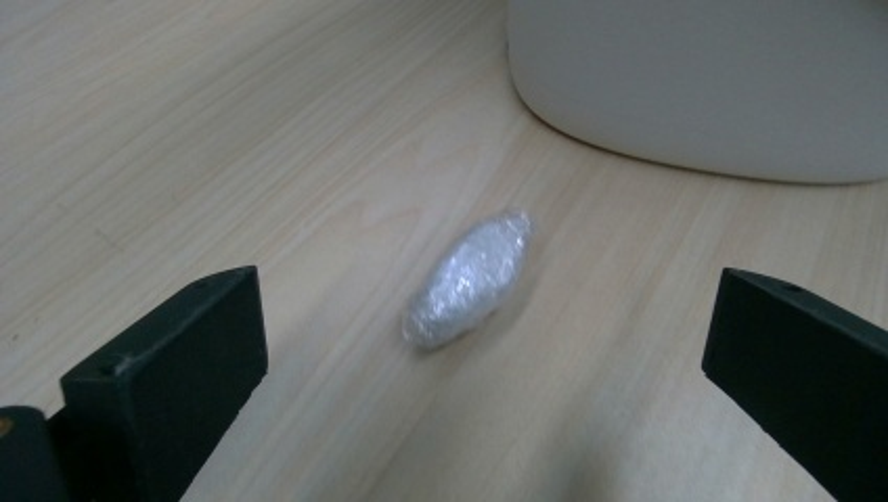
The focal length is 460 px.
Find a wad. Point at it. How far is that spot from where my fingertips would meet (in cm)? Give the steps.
Where the fingertips would meet: pixel (482, 281), depth ≈ 11.4 cm
Wad: pixel (468, 279), depth ≈ 14.3 cm
Forward = object depth - fingertip depth = 14.3 - 11.4 = 2.9 cm
Right of the fingertips ≈ -0.2 cm
Down from the fingertips ≈ 0.1 cm
Total distance = √(forward² + right² + down²) = √(2.9² + (-0.2)² + 0.1²) = 2.9 cm
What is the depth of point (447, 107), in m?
0.206
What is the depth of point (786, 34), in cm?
12.5
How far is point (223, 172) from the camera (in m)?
0.192
